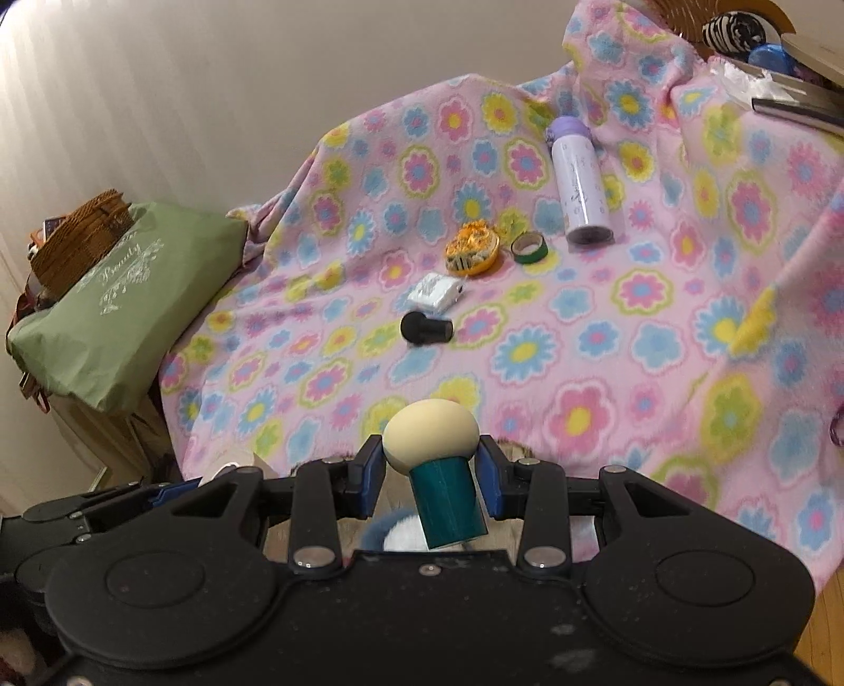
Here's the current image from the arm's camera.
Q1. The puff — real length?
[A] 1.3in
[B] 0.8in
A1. A

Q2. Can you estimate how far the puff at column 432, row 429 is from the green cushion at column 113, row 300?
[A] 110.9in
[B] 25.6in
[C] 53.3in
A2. B

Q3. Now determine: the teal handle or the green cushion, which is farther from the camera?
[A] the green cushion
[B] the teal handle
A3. A

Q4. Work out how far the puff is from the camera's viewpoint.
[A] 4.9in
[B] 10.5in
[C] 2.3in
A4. A

